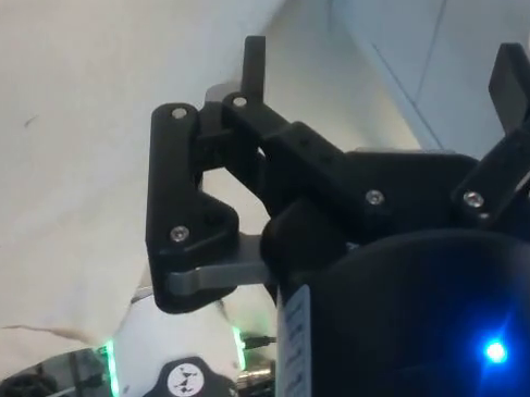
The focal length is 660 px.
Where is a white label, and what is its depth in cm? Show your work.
Position in the image: (186, 377)
Edge pixels: (168, 380), (204, 380)
Size in pixels = 204 - 168 = 36 px
Real size ≈ 3.8 cm
Depth = focal length * real size / size in pixels = 660 * 3.8 / 36 = 69.7 cm
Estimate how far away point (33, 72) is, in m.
0.555
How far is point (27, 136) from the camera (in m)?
0.597
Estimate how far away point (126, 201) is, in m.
0.673
